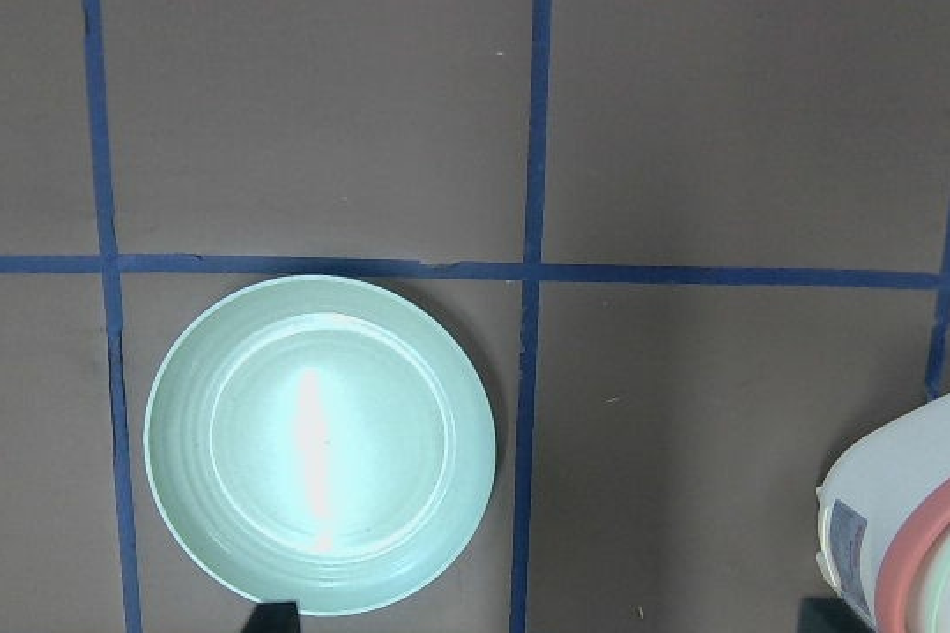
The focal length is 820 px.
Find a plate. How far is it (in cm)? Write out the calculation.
Position in the image: (314, 439)
Edges: (147, 399), (493, 490)
Apparent span = √((493 − 147)² + (490 − 399)²) = 358 px
Physical span ≈ 20.9 cm
Distance from the camera = focal length × physical span / apparent span = 820 × 20.9 / 358 = 47.9 cm
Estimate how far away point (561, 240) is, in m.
0.475
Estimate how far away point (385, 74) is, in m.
0.460
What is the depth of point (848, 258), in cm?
47.8
